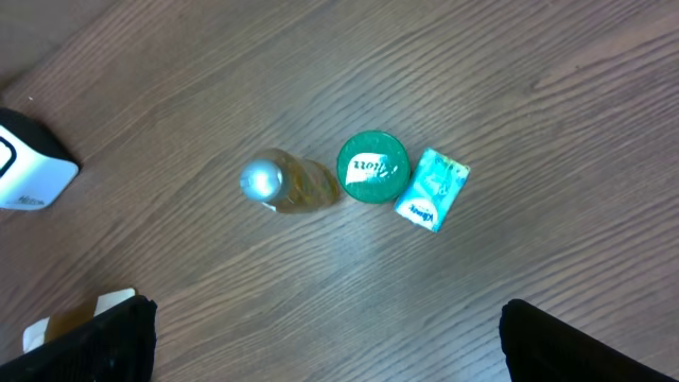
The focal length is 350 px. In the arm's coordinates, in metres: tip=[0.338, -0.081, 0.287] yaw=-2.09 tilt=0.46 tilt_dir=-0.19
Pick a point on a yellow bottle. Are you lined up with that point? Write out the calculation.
Yellow bottle: at (289, 181)
Spot straight below the gripper: (379, 223)
Error right in the picture: about -0.057 m
Error up in the picture: about 0.042 m
Picture right, in the arm's axes = (cos(yaw), sin(yaw)) = (cos(-2.09), sin(-2.09)) = (-0.496, -0.868)
Picture up, in the arm's axes = (-sin(yaw), cos(yaw)) = (0.868, -0.496)
Move = error right * picture right + error up * picture up = -0.057 * (-0.496, -0.868) + 0.042 * (0.868, -0.496) = (0.065, 0.029) m
Goal = tip + move = (0.338, -0.081) + (0.065, 0.029) = (0.403, -0.052) m
Distance to move = sqrt(0.065^2 + 0.029^2) = 0.071 m
Lined up (within 0.02 m)? 0.071 >= 0.02, so no
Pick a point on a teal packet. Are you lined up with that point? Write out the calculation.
Teal packet: at (425, 201)
Spot straight below the gripper: (379, 223)
Error right in the picture: about 0.048 m
Error up in the picture: about 0.026 m
Picture right, in the arm's axes = (cos(yaw), sin(yaw)) = (cos(-2.09), sin(-2.09)) = (-0.496, -0.868)
Picture up, in the arm's axes = (-sin(yaw), cos(yaw)) = (0.868, -0.496)
Move = error right * picture right + error up * picture up = 0.048 * (-0.496, -0.868) + 0.026 * (0.868, -0.496) = (-0.001, -0.055) m
Goal = tip + move = (0.338, -0.081) + (-0.001, -0.055) = (0.337, -0.136) m
Distance to move = sqrt((-0.001)^2 + (-0.055)^2) = 0.055 m
Lined up (within 0.02 m)? 0.055 >= 0.02, so no
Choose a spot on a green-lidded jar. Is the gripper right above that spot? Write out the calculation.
Green-lidded jar: at (373, 163)
Spot straight below the gripper: (379, 223)
Error right in the picture: about -0.001 m
Error up in the picture: about 0.059 m
Picture right, in the arm's axes = (cos(yaw), sin(yaw)) = (cos(-2.09), sin(-2.09)) = (-0.496, -0.868)
Picture up, in the arm's axes = (-sin(yaw), cos(yaw)) = (0.868, -0.496)
Move = error right * picture right + error up * picture up = -0.001 * (-0.496, -0.868) + 0.059 * (0.868, -0.496) = (0.052, -0.028) m
Goal = tip + move = (0.338, -0.081) + (0.052, -0.028) = (0.390, -0.109) m
Distance to move = sqrt(0.052^2 + (-0.028)^2) = 0.059 m
Lined up (within 0.02 m)? 0.059 >= 0.02, so no
